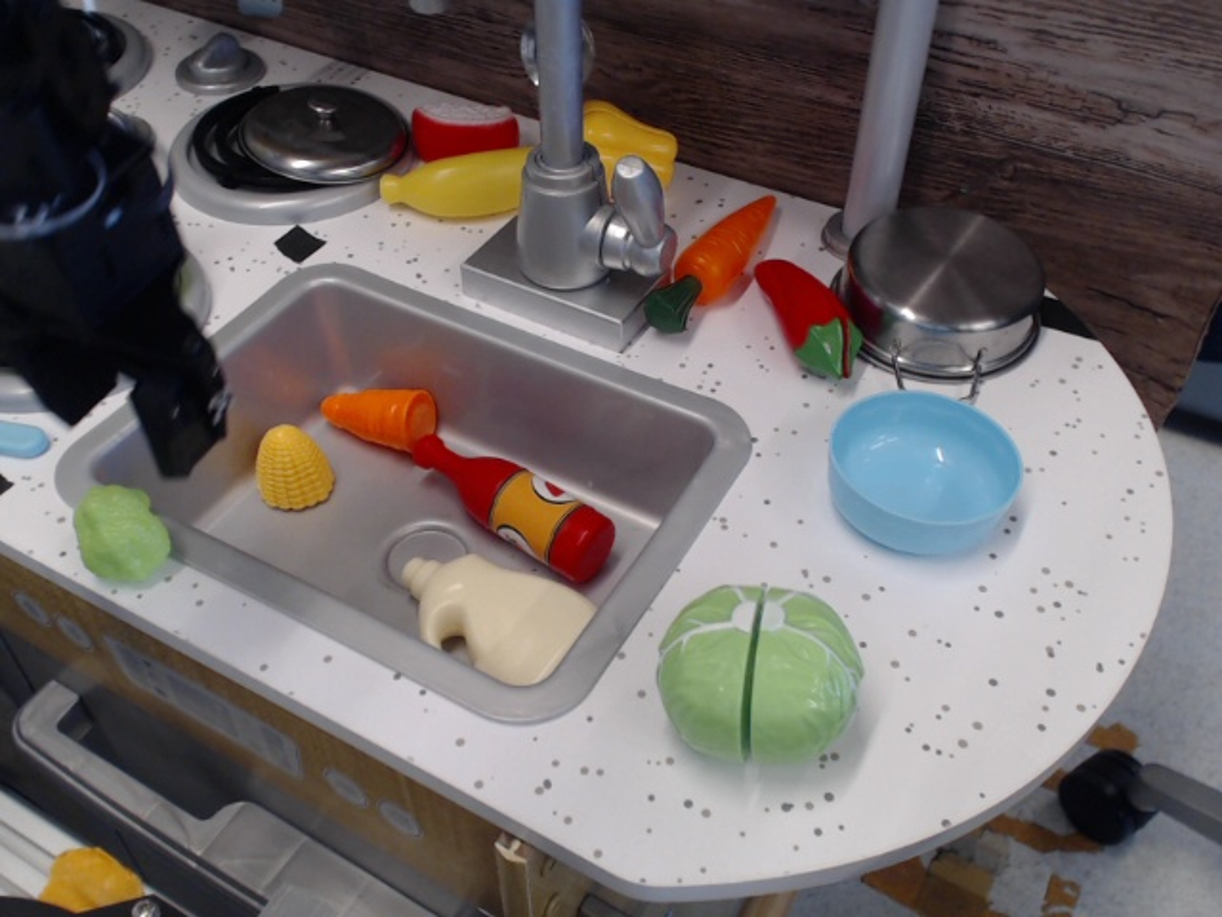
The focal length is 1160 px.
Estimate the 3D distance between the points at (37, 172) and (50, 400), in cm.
11.9
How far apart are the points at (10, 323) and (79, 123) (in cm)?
10.1
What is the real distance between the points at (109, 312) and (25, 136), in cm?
6.8
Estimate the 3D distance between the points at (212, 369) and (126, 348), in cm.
3.0
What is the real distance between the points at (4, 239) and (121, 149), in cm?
4.5
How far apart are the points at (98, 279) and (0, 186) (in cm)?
4.1
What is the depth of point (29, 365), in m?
0.40
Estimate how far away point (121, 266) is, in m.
0.36
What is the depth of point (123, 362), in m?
0.38
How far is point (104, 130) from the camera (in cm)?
33.4
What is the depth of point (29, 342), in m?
0.39
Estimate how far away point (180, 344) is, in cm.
35.9
